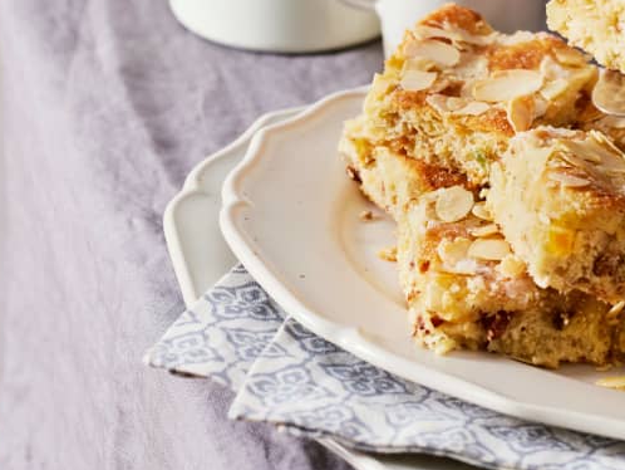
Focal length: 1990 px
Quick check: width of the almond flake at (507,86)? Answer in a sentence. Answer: To fit around the almond flake at (507,86), the fingers should spread 9 millimeters.
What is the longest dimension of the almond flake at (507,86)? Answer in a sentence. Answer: Measured end to end, the almond flake at (507,86) is approximately 21 millimeters.
